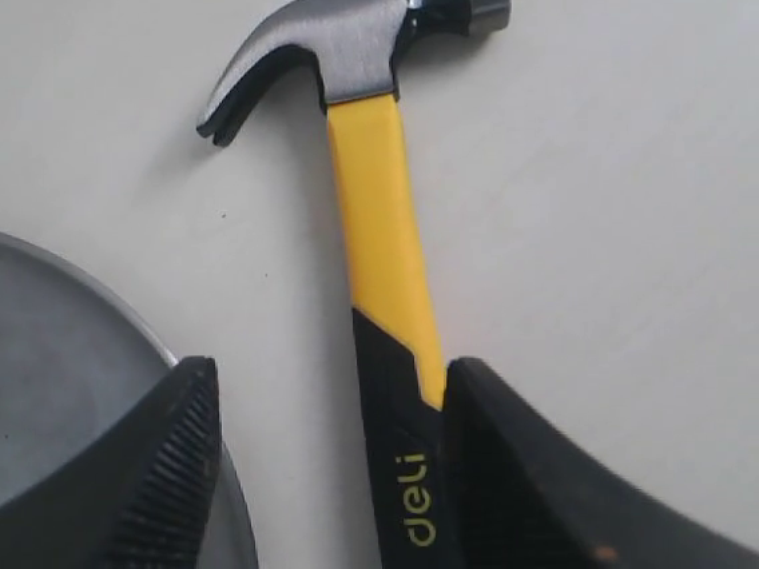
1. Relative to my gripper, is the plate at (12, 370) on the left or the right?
left
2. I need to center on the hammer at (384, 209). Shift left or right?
right
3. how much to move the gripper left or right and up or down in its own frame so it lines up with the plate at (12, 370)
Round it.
left 12 centimeters, down 7 centimeters
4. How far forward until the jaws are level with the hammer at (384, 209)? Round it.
around 10 centimeters
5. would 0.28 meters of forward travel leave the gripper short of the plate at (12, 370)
no
